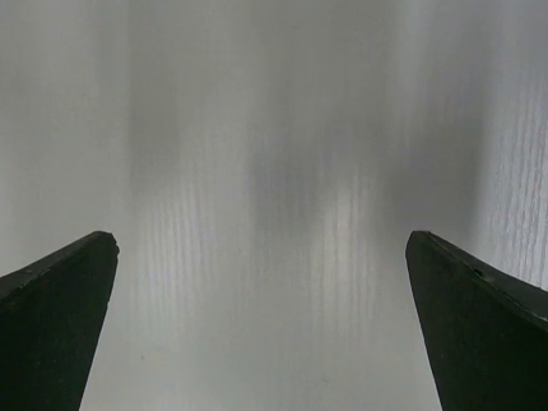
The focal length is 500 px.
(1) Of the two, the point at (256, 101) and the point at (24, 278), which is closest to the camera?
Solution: the point at (24, 278)
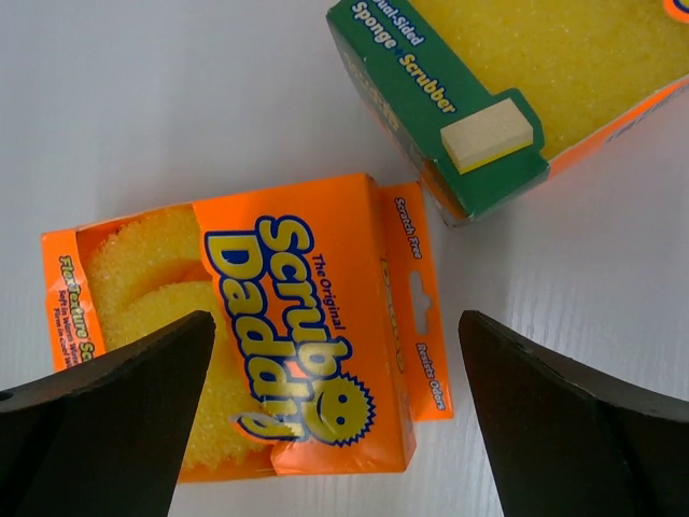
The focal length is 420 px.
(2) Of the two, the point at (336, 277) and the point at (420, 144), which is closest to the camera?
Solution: the point at (420, 144)
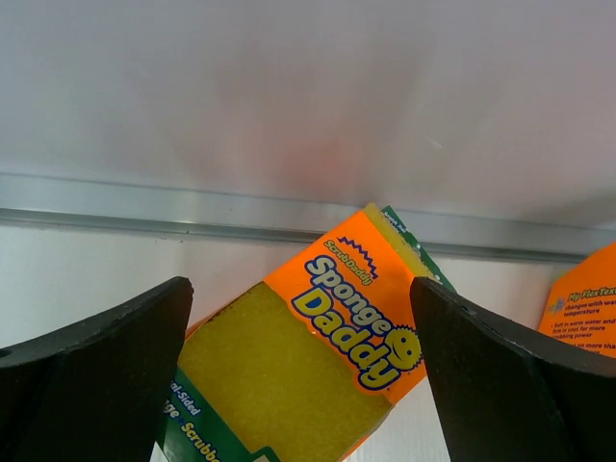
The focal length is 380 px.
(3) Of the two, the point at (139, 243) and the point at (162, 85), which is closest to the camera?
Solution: the point at (162, 85)
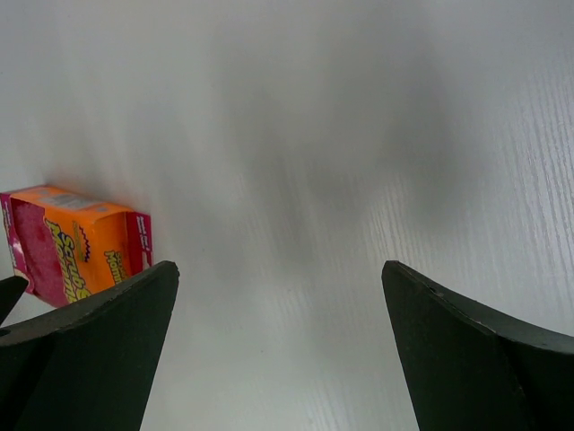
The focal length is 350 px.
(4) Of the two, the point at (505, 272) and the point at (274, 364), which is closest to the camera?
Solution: the point at (505, 272)
